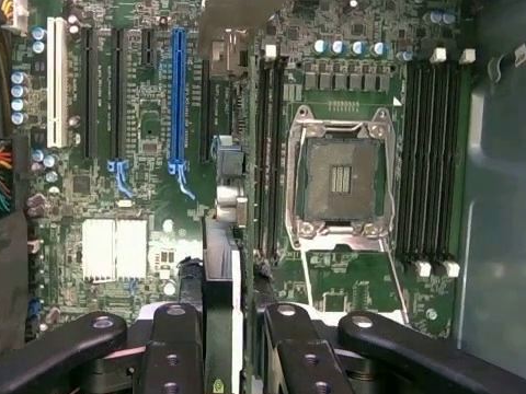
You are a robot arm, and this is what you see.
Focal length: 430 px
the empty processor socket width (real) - 0.074 m
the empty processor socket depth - 0.305 m
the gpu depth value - 0.133 m
